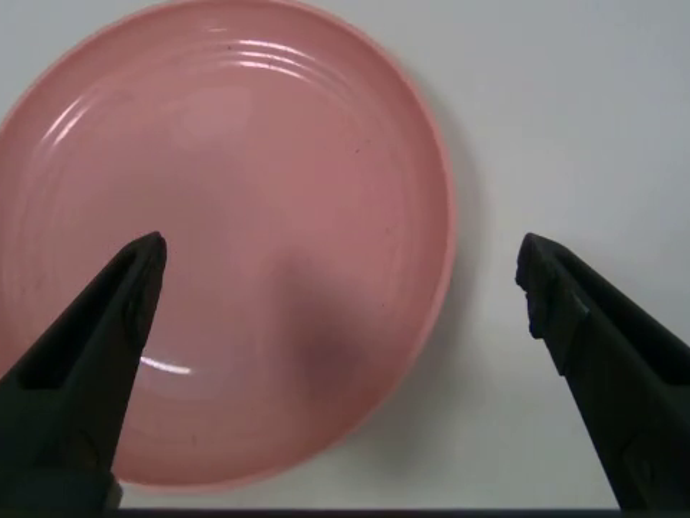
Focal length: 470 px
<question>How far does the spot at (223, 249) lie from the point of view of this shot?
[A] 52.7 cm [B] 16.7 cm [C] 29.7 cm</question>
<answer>B</answer>
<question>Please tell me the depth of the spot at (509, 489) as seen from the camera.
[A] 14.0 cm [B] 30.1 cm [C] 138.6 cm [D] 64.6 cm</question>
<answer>A</answer>
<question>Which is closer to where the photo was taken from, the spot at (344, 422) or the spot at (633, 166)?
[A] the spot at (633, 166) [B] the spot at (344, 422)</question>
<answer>B</answer>
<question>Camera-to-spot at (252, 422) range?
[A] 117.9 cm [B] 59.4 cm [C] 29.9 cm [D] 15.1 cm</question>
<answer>D</answer>
